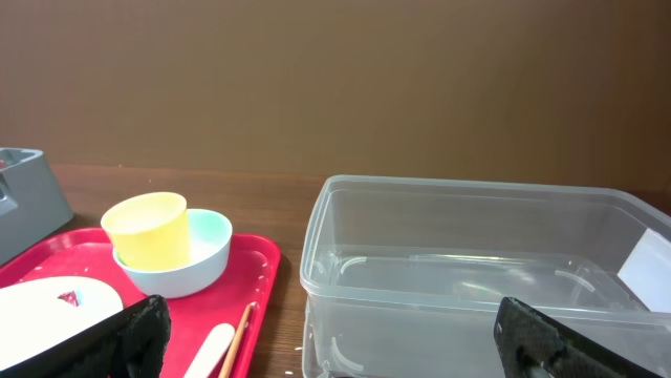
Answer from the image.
If the gripper sweeps from the far right of the camera view to the far left, does it pass the yellow cup after or before passing its current position? Answer in JSON.
Answer: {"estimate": "after"}
With pixel x growing to the right, is the gripper's x-coordinate larger or smaller than the yellow cup's in the camera image? Answer in JSON.
Answer: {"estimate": "larger"}
Suppose the lens faces north horizontally: is the bowl at 175,282 more to the west or east of the image centre? Answer in JSON.
Answer: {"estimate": "west"}
Would the bowl at 175,282 be cut away before the middle if you cropped the photo bit by bit from its right side? Answer in JSON.
Answer: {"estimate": "no"}
